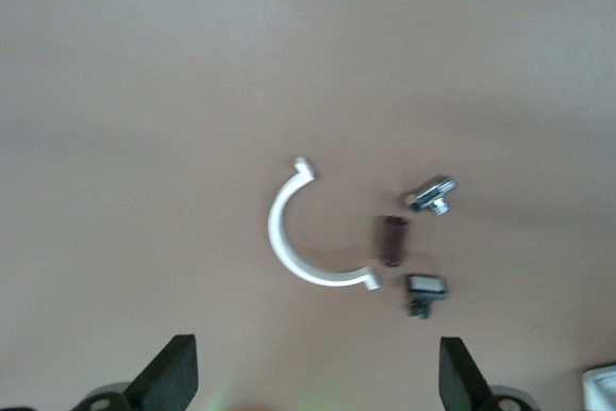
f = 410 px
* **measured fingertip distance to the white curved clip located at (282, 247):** 15 inches
